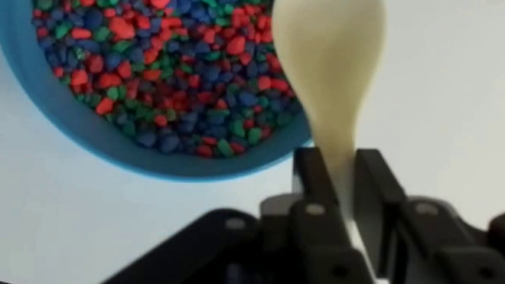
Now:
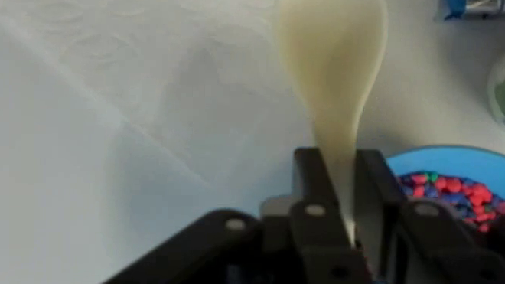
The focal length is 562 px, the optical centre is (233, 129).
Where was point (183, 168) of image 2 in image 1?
out of view
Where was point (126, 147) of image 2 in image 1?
out of view
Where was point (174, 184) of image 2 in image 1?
out of view
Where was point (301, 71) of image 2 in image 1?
moved
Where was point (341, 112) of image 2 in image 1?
moved
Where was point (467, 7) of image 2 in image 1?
out of view
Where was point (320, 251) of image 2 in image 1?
on the gripper
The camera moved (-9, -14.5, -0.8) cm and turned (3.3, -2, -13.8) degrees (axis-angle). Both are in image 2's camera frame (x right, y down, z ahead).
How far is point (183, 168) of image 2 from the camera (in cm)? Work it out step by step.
In image 1: out of view, so can't triangulate
Estimated depth ≈ 30.6 cm
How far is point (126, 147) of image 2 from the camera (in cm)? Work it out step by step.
In image 1: out of view, so can't triangulate
Estimated depth ≈ 30.1 cm
